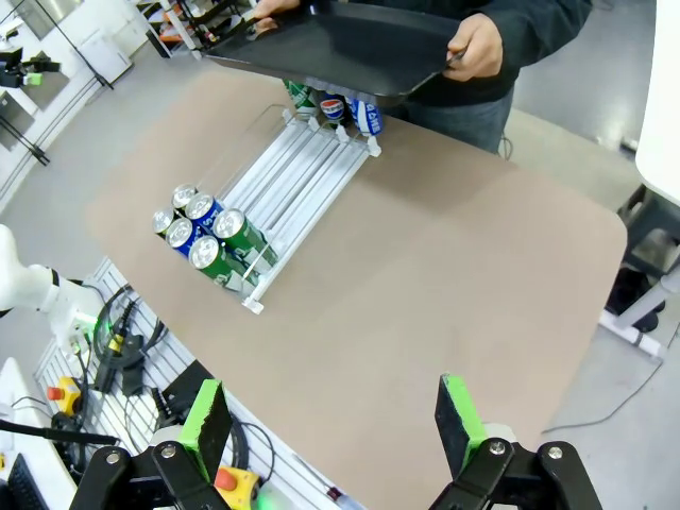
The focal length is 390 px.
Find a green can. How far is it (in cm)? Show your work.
Position in the image: (208, 255)
Opposite edges: (212, 278), (233, 256)
Span in pixels = √((233 − 212)² + (278 − 256)²) = 30 px
Real span ≈ 4.5 cm
Distance from the camera = focal length × real span ÷ span in pixels = 390 × 4.5 ÷ 30 = 58.5 cm
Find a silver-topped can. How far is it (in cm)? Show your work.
Position in the image: (183, 233)
Opposite edges: (173, 248), (192, 223)
Span in pixels = √((192 − 173)² + (248 − 223)²) = 31 px
Real span ≈ 4.8 cm
Distance from the camera = focal length × real span ÷ span in pixels = 390 × 4.8 ÷ 31 = 60.4 cm
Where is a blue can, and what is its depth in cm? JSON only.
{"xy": [367, 116], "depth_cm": 68.8}
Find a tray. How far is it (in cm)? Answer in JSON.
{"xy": [372, 53], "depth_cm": 48.8}
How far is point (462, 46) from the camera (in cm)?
41.3
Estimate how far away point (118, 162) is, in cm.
253.6
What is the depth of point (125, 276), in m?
0.766
